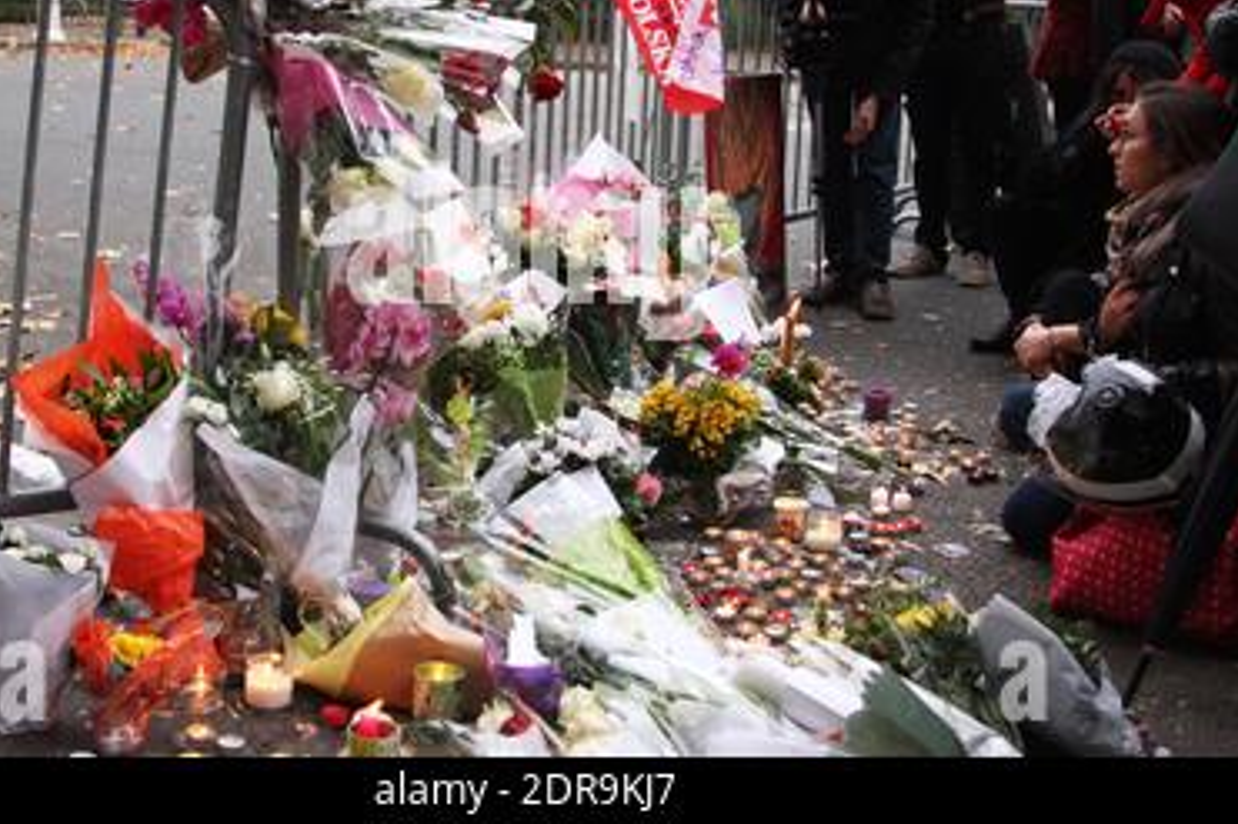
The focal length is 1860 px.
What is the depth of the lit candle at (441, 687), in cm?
336.1
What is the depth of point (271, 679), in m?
3.54
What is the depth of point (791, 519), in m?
4.89
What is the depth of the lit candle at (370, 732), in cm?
317.6
